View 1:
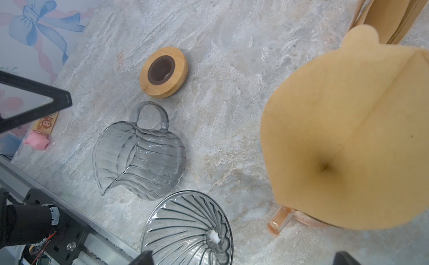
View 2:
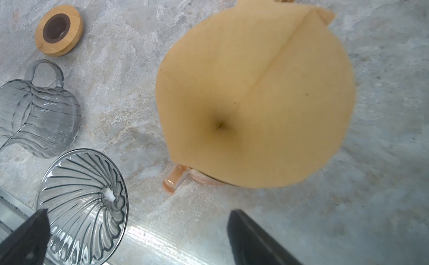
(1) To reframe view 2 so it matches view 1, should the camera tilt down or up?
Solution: Up
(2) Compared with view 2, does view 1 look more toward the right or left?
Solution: Left
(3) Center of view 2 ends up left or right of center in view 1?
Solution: Right
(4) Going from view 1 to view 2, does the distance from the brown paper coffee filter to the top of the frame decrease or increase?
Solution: Decrease
